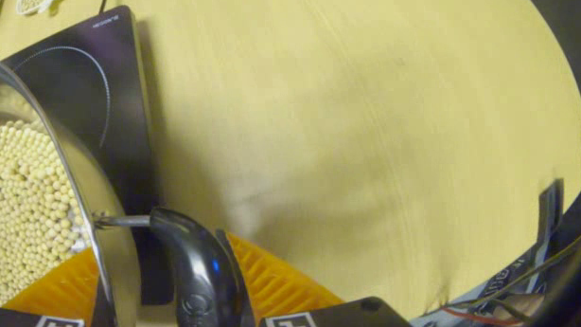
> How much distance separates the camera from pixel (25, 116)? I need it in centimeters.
About 14.5 centimeters.
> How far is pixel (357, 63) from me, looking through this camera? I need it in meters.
About 0.199 meters.
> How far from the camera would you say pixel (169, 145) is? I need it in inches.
About 7.3 inches.
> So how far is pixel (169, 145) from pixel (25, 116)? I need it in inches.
About 4.3 inches.
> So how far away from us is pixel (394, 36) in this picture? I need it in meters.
About 0.205 meters.
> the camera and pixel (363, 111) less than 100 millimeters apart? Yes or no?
No.
